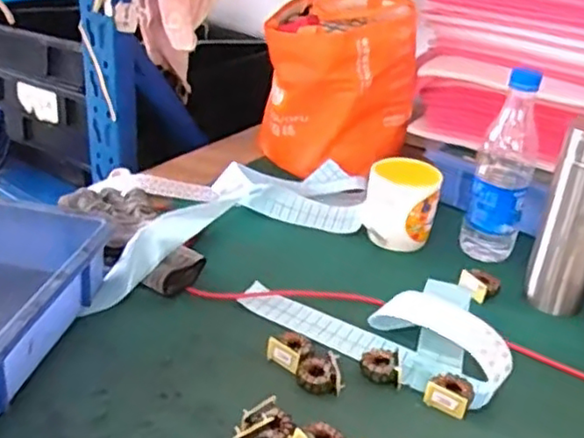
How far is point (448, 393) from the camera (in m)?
0.574
